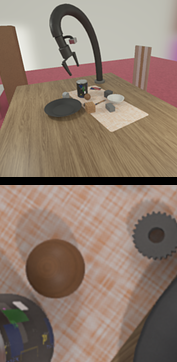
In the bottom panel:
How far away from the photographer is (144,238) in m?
0.348

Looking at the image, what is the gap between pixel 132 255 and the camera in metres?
0.362

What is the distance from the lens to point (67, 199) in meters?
0.374

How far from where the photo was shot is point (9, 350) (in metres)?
0.274
